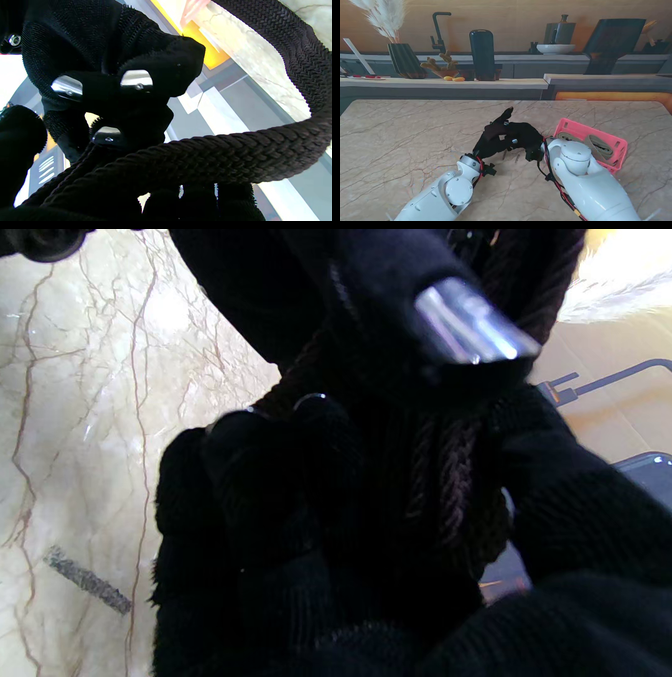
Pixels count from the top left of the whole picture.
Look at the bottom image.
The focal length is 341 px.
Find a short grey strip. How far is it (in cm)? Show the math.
Position in the image: (85, 580)
Endpoints: (48, 552), (130, 611)
Size in pixels = √((130 − 48)² + (611 − 552)²) = 101 px
Actual size ≈ 5.1 cm
Distance from the camera = focal length × actual size / size in pixels = 341 × 5.1 / 101 = 17.2 cm
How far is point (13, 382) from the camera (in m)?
0.17
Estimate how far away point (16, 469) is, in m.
0.16
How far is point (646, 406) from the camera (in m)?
0.38
